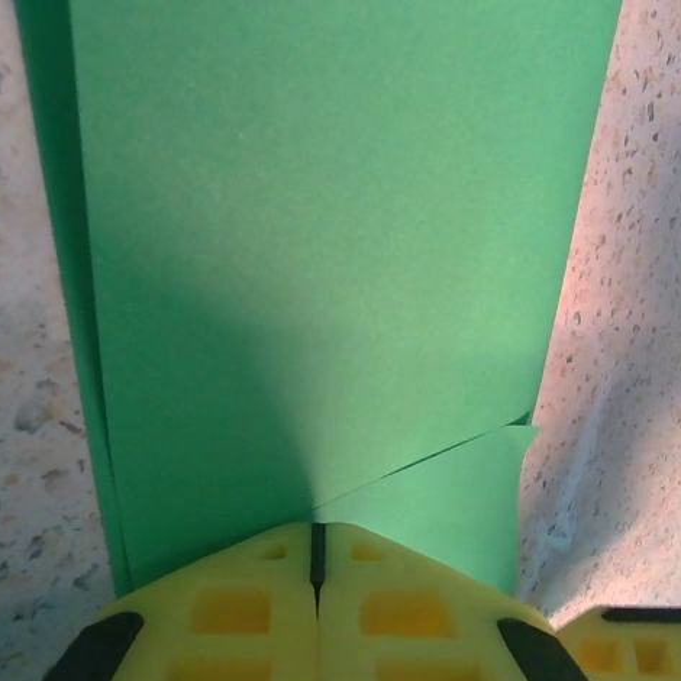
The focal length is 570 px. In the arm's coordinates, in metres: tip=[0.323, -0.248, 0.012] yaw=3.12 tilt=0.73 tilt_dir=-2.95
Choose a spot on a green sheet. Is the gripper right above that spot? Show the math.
Green sheet: at (332, 187)
Spot straight below the gripper: (307, 545)
Error right in the picture ~ 0.005 m
Error up in the picture ~ 0.058 m
Picture right, in the arm's axes = (cos(yaw), sin(yaw)) = (cos(3.12), sin(3.12)) = (-1.000, 0.022)
Picture up, in the arm's axes = (-sin(yaw), cos(yaw)) = (-0.022, -1.000)
Move = error right * picture right + error up * picture up = 0.005 * (-1.000, 0.022) + 0.058 * (-0.022, -1.000) = (-0.006, -0.058) m
Target = tip + move = (0.323, -0.248) + (-0.006, -0.058) = (0.317, -0.306) m
Length of the move = sqrt((-0.006)**2 + (-0.058)**2) = 0.058 m
Lined up (within 0.02 m)? 0.058 >= 0.02, so no
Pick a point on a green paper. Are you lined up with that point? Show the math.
Green paper: at (448, 506)
Spot straight below the gripper: (307, 545)
Error right in the picture ~ 0.038 m
Error up in the picture ~ -0.009 m, after correcting for the viewing angle (in raw pixels, the point is above the landing spot)
Picture right, in the arm's axes = (cos(yaw), sin(yaw)) = (cos(3.12), sin(3.12)) = (-1.000, 0.022)
Picture up, in the arm's axes = (-sin(yaw), cos(yaw)) = (-0.022, -1.000)
Move = error right * picture right + error up * picture up = 0.038 * (-1.000, 0.022) + (-0.009) * (-0.022, -1.000) = (-0.038, 0.010) m
Target = tip + move = (0.323, -0.248) + (-0.038, 0.010) = (0.285, -0.238) m
Length of the move = sqrt((-0.038)**2 + 0.010**2) = 0.039 m
Lined up (within 0.02 m)? 0.039 >= 0.02, so no
